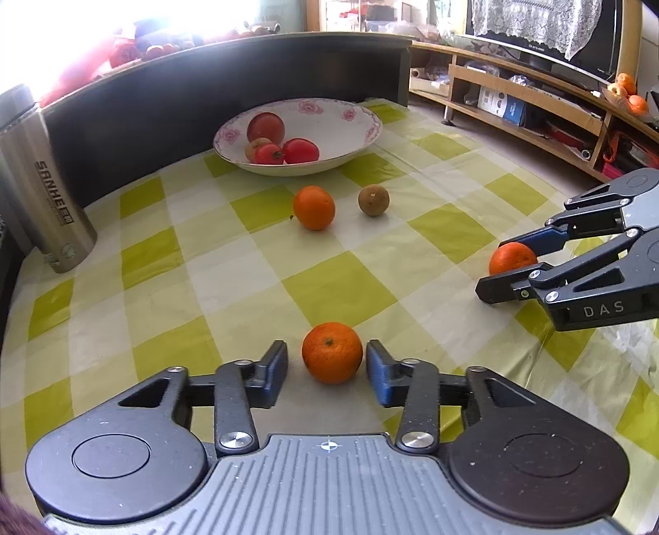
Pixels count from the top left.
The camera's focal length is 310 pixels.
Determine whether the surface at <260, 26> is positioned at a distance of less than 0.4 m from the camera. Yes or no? No
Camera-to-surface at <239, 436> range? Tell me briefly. The depth is 0.064 m.
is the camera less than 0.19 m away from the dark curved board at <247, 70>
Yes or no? No
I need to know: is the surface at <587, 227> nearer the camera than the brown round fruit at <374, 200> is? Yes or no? Yes
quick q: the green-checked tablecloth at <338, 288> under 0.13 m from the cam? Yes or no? No
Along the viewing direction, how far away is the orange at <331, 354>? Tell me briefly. About 0.137 m from the camera.
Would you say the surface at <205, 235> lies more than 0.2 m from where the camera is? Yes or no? Yes
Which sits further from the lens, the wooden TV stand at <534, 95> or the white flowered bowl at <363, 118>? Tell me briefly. It's the wooden TV stand.
